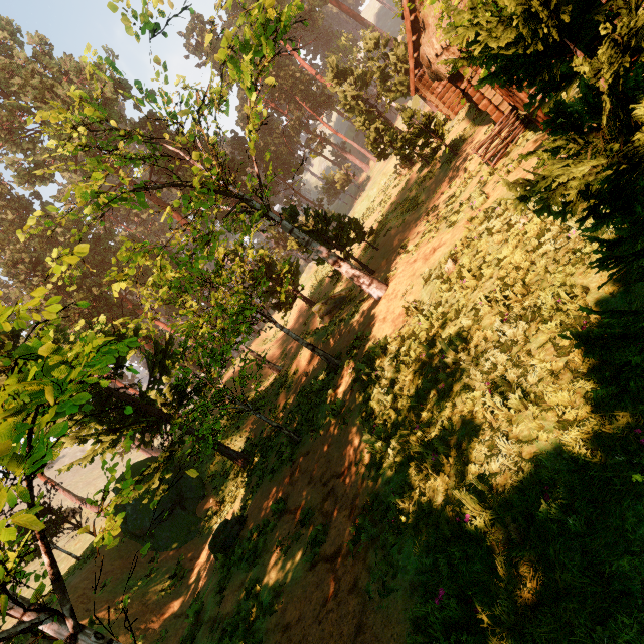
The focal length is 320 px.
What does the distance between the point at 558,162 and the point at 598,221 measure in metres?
0.76

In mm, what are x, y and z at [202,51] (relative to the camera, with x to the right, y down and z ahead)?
(-19060, -43185, 51469)

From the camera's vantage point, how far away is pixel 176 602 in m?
13.4

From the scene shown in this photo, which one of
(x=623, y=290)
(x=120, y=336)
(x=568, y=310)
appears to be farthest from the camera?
(x=120, y=336)

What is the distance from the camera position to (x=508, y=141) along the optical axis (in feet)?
38.0

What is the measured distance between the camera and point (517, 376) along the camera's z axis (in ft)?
16.2

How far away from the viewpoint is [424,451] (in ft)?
17.3

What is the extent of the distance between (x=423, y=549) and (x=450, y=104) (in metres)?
26.4

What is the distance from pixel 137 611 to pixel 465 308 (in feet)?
57.0

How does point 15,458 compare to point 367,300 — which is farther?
point 367,300

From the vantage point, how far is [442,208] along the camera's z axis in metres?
14.7

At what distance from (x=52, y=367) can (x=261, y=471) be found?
12.8m

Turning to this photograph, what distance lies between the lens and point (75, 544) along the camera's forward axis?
34875 millimetres

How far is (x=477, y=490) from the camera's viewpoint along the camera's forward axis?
4227 mm

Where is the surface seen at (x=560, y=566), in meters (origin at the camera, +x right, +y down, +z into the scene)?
(2.18, 2.23, 2.94)

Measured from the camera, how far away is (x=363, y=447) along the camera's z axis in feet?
27.1

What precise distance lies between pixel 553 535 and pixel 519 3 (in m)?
4.19

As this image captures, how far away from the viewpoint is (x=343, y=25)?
257 ft

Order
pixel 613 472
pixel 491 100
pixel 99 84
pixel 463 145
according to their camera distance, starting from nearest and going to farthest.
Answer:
pixel 613 472 → pixel 491 100 → pixel 463 145 → pixel 99 84

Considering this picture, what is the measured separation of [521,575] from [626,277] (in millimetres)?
3779

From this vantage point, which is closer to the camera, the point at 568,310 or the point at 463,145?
the point at 568,310

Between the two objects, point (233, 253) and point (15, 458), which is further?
point (233, 253)

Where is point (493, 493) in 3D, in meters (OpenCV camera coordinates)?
(2.15, 2.15, 4.03)
